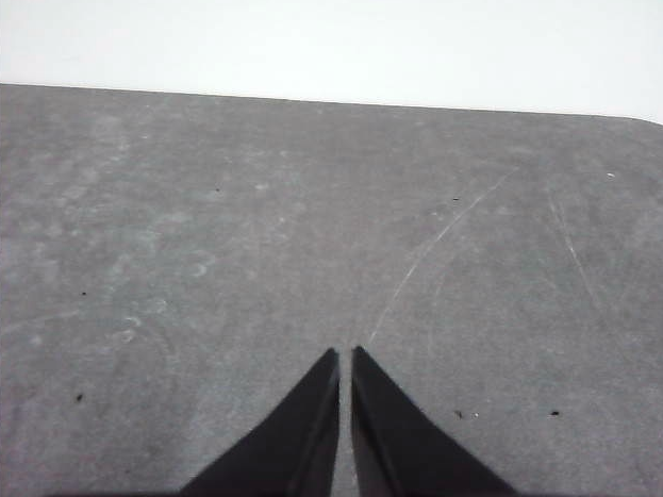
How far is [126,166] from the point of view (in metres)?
0.47

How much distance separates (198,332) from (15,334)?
102 mm

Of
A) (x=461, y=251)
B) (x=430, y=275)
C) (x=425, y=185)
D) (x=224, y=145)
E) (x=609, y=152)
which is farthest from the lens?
(x=609, y=152)

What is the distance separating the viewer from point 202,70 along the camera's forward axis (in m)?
0.66

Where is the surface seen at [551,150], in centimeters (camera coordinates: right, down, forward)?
(26.8, -11.9, 58.0)

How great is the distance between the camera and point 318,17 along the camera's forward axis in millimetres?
616

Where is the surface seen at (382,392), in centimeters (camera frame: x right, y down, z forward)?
(1.0, 2.9, 9.6)

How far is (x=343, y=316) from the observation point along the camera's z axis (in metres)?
0.31

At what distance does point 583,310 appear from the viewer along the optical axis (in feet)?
1.08

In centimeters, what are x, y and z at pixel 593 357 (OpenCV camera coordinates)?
(16.1, 6.7, 29.3)

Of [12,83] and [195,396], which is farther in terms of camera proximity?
[12,83]

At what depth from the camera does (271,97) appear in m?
0.68

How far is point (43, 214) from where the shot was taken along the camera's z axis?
393mm

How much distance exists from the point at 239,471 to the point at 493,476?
0.04 meters

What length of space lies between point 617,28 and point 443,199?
393 mm

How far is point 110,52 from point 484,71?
1.640ft

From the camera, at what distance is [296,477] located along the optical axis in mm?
70

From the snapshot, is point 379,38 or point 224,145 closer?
point 224,145

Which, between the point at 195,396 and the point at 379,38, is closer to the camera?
the point at 195,396

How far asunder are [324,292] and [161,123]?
1.194 ft

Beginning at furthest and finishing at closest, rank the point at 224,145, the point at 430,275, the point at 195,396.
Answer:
the point at 224,145, the point at 430,275, the point at 195,396

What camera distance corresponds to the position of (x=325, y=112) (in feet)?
2.15

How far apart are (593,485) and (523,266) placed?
0.585 ft
